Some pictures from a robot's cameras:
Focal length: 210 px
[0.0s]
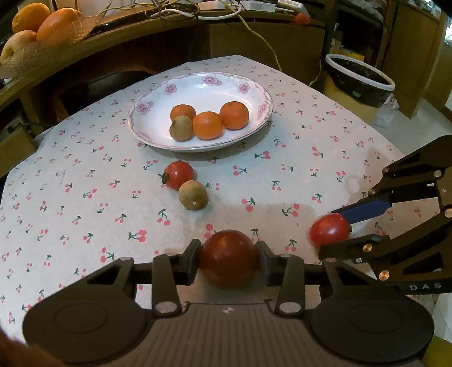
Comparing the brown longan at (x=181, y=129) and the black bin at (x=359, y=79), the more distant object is the black bin.
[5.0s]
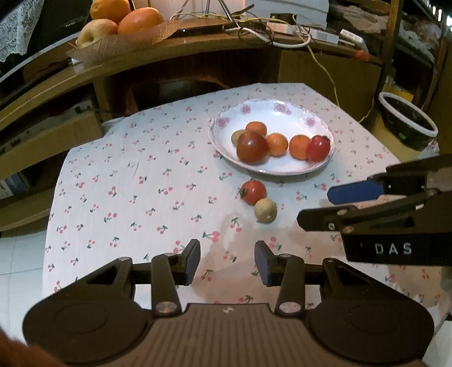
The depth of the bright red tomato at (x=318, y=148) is 24 cm.
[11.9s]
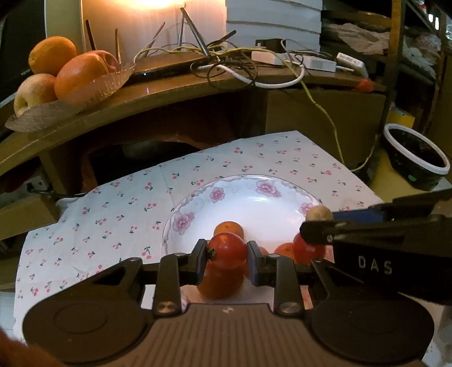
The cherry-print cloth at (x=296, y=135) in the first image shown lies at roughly 25 cm from the camera.
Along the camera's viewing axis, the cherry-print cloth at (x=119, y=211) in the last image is 27 cm out.
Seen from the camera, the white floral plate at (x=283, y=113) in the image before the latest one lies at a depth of 33 cm.
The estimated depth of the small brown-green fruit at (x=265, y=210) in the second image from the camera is 21 cm.
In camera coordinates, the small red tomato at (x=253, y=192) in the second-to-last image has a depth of 23 cm.
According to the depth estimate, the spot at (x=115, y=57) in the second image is 27 cm from the camera.
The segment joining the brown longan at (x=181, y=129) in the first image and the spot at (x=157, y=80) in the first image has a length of 21 cm.
